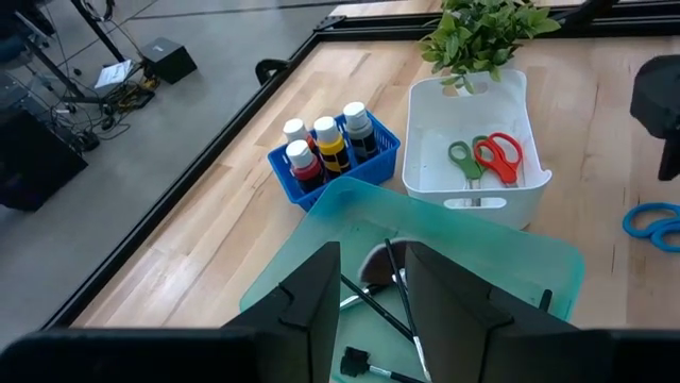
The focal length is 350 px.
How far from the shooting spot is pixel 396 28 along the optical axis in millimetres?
707

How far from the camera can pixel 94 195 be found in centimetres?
220.6

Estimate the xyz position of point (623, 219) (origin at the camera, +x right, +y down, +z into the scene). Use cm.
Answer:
(28.8, 2.5, 34.9)

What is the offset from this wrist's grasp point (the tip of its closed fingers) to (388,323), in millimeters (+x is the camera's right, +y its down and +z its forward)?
(35, 108, 229)

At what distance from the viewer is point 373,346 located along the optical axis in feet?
1.085

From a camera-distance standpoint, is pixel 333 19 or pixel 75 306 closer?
pixel 75 306

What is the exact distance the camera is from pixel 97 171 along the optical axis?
238.3 cm

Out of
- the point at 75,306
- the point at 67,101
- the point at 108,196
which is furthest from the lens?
the point at 67,101

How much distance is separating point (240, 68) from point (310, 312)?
306.3 cm

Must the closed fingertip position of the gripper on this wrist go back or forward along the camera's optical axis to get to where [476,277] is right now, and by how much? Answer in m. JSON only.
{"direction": "back", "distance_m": 0.030}

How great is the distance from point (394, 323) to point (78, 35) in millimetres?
4763

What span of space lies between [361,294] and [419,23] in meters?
0.598

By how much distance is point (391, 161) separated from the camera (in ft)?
1.420

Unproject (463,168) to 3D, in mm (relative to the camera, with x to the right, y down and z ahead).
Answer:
(150, -33, 428)

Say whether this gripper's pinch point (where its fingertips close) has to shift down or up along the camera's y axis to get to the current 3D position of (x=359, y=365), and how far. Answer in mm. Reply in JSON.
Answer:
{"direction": "down", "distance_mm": 139}

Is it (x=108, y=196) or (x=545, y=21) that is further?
(x=108, y=196)

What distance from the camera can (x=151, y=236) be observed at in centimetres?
51.9

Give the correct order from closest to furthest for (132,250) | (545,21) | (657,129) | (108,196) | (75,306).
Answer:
(657,129)
(545,21)
(75,306)
(132,250)
(108,196)

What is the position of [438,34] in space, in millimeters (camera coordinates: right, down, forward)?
(123, -207, 442)

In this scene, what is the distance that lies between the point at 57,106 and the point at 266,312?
391.8 cm

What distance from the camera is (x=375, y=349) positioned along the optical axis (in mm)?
328

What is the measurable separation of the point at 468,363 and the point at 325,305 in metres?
0.030

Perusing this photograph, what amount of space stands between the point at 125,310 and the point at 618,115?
68.3cm

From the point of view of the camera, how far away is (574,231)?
35.4 cm

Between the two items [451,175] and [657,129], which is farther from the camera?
[451,175]

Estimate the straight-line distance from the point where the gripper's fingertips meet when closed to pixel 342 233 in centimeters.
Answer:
32.1

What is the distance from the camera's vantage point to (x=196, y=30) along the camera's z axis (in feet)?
12.010
